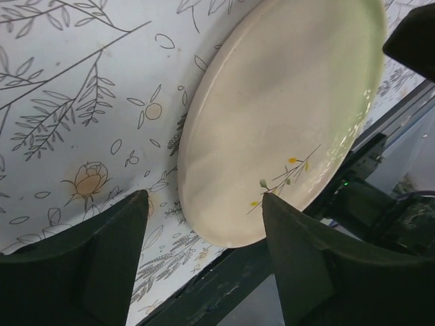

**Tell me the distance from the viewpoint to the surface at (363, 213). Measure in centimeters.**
32.0 centimetres

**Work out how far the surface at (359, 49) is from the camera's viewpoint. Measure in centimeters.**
23.6 centimetres

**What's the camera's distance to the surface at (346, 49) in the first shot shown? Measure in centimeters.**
22.3 centimetres

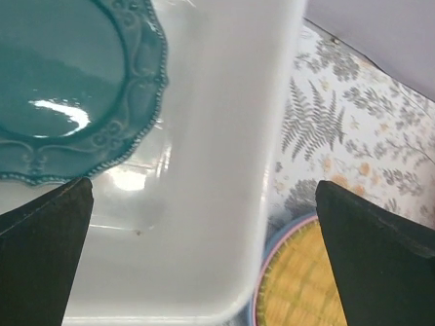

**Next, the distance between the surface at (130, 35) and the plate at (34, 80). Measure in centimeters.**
9.0 centimetres

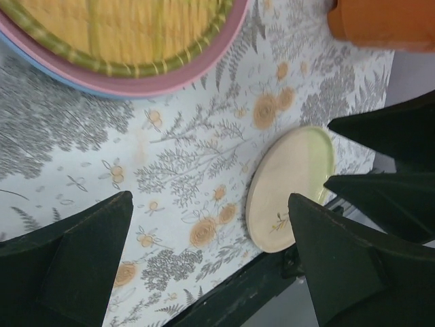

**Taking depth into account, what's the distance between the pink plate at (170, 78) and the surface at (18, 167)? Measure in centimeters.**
13.2 centimetres

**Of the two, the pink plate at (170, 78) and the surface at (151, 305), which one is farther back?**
The surface at (151, 305)

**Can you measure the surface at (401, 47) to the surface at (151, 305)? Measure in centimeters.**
43.9 centimetres

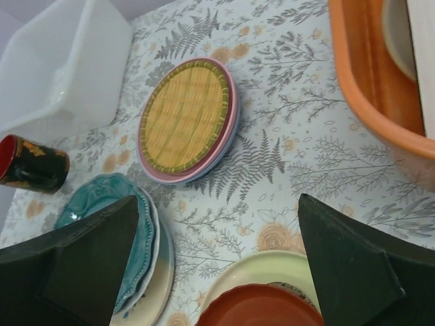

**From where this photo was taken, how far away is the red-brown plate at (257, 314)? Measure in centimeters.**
29.2 centimetres

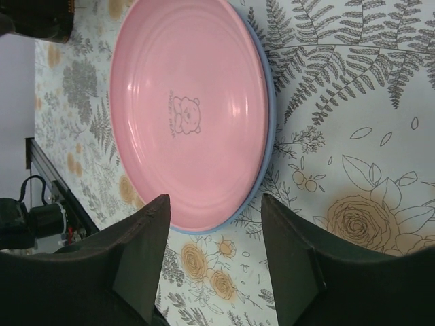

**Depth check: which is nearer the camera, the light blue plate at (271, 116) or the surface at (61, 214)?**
The light blue plate at (271, 116)

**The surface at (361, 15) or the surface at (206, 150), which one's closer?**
The surface at (361, 15)

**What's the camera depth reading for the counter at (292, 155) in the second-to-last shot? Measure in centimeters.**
34.9 centimetres

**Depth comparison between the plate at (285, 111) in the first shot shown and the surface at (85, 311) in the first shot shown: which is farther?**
The plate at (285, 111) in the first shot shown

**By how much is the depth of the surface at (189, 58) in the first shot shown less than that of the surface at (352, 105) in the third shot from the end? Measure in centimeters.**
33.8 centimetres

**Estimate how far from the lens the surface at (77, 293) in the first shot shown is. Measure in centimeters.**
6.9 centimetres

